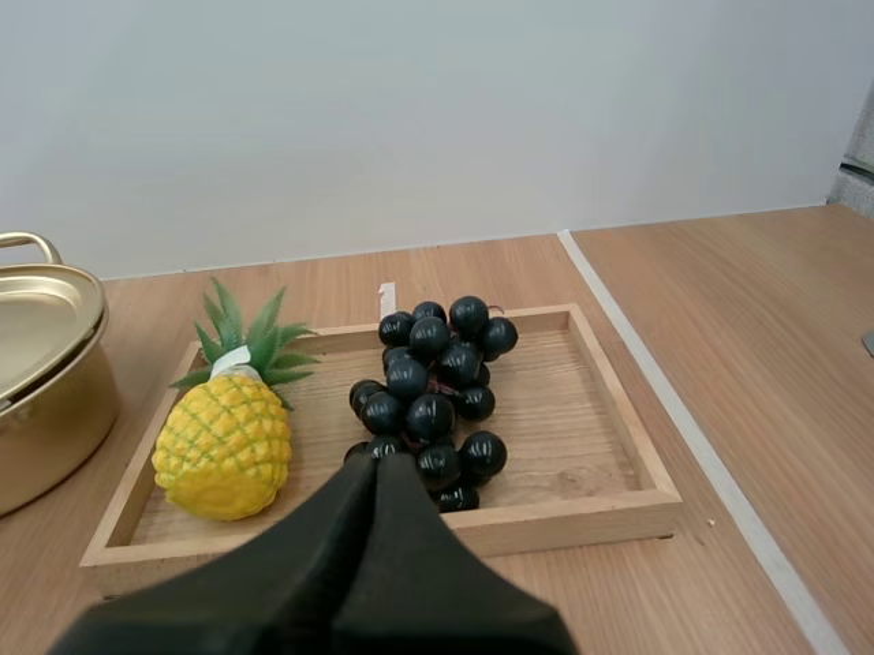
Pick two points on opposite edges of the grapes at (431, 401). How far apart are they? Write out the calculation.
Physical size ≈ 7.6 cm
Endpoints: (349, 395), (494, 406)
Apparent size = sqrt((494 - 349)^2 + (406 - 395)^2) = 145 px
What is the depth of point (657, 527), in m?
0.236
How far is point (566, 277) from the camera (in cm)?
43.0
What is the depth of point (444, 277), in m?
0.443
